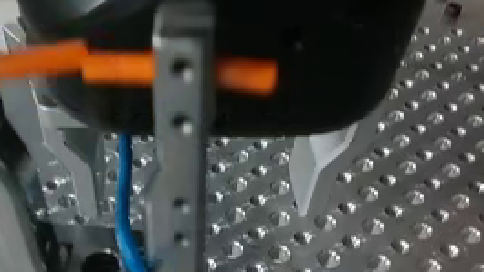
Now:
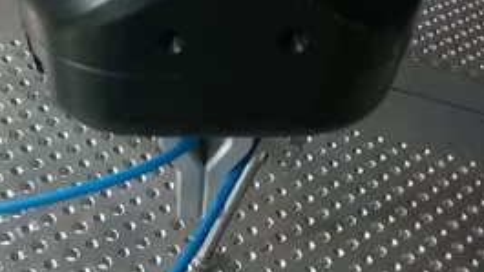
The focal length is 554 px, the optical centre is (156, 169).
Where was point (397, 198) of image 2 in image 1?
out of view
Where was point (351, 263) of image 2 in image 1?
out of view
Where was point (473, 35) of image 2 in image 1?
out of view
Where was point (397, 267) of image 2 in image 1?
out of view
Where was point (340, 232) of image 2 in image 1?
out of view
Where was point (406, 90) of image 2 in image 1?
out of view
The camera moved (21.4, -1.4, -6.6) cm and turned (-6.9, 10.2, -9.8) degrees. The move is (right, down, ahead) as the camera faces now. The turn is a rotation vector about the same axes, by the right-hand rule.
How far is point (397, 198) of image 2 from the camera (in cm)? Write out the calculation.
Same point in image 1: out of view, so can't triangulate
Depth by eye ≈ 41.3 cm
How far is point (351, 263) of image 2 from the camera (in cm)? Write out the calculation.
Same point in image 1: out of view, so can't triangulate
Depth by eye ≈ 36.8 cm
